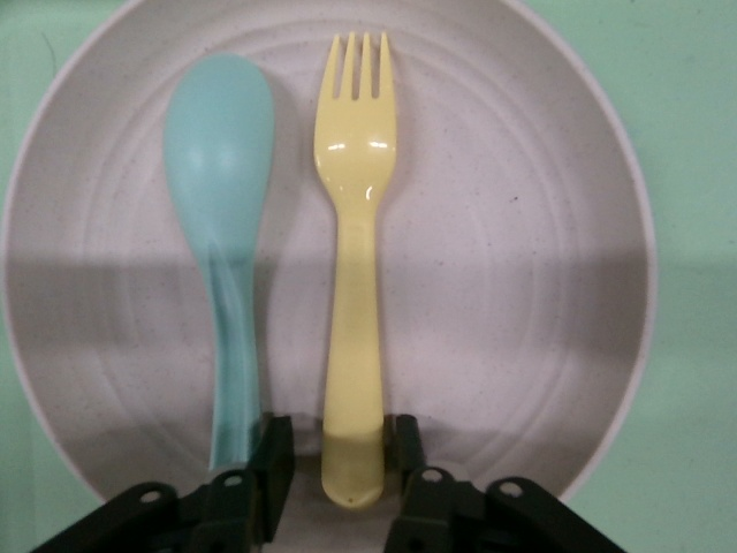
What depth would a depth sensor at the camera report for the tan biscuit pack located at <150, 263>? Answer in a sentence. There isn't a tan biscuit pack in this view.
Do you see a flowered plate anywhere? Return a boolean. False
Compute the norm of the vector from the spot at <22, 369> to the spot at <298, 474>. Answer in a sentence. It's about 9.5 cm.
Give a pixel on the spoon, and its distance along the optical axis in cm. <225, 230>, 13.5 cm
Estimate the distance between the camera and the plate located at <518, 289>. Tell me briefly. Looks like 15.1 cm.
